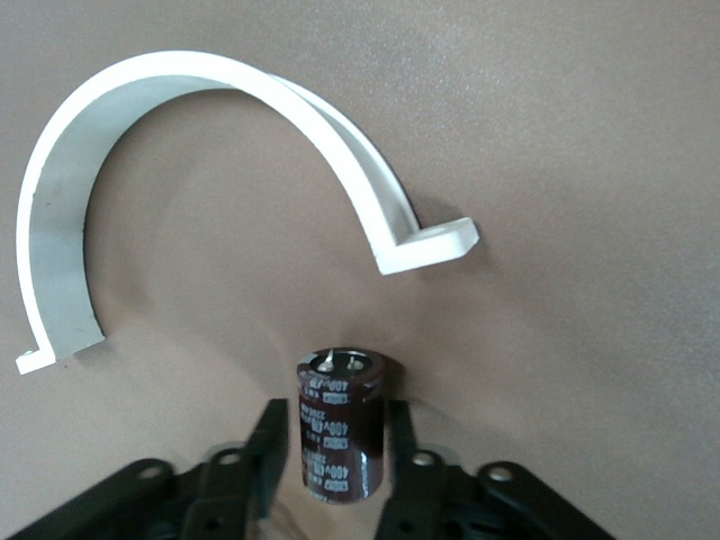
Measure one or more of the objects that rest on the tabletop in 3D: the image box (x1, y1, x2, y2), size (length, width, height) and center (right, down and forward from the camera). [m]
white plastic pipe clamp: [17, 52, 479, 374]; [0.191, 0.091, 0.025]; [-0.066, -0.025, 0.158] m

